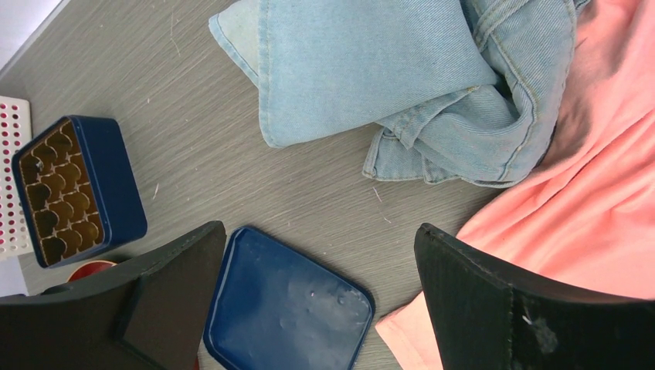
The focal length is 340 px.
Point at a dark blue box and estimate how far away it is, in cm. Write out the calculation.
Location: (76, 184)
Endpoints: (57, 122), (95, 254)
Size in the image = √((95 − 57)² + (254 − 122)²) = 137 px
Physical size ≈ 18.9 cm
Distance = focal length × physical size ÷ size in the image = 340 × 18.9 ÷ 137 = 46.9 cm
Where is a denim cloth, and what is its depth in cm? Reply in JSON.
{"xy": [444, 69], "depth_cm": 20.1}
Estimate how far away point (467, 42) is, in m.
0.197
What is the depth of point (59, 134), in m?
0.454
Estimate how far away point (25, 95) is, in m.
0.583
